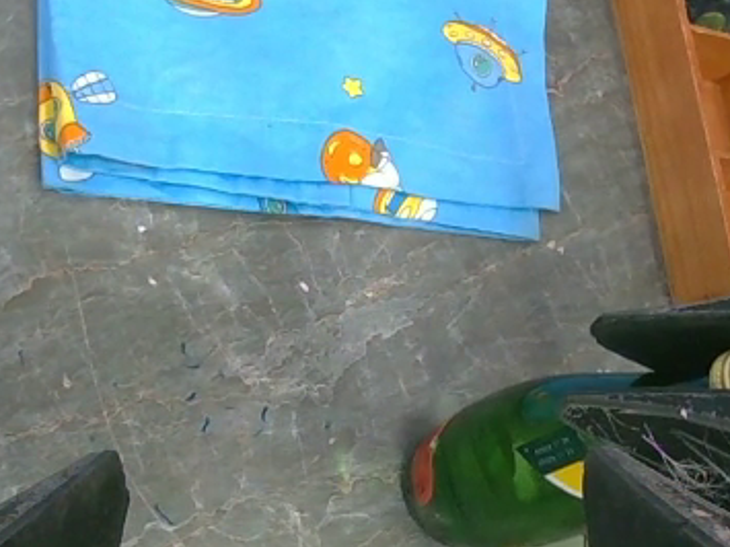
Point (449, 391) nearer to the lens than point (149, 445)?
a. Yes b. No

b. No

camera to point (611, 369) distance pls
a. 46.6 cm b. 67.8 cm c. 32.0 cm

a. 46.6 cm

Length of the straight line joining point (149, 445) and point (128, 38)?
a. 27.7 cm b. 8.0 cm c. 18.3 cm d. 12.1 cm

c. 18.3 cm

For this image, determine the depth of point (671, 35).
a. 51.7 cm b. 23.7 cm c. 10.9 cm

a. 51.7 cm

Depth reading at point (128, 38)?
a. 37.4 cm b. 19.7 cm

a. 37.4 cm

